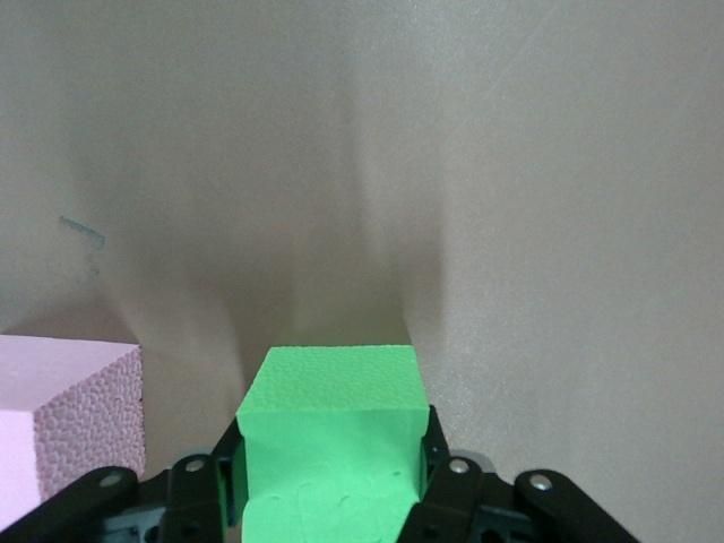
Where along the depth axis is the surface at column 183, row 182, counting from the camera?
0.17 m
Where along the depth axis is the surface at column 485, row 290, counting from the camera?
0.18 m
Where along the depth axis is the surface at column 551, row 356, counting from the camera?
0.19 m
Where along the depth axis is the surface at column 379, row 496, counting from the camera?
0.13 m
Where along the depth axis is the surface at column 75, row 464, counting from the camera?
0.15 m
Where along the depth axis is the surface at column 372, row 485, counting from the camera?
0.13 m
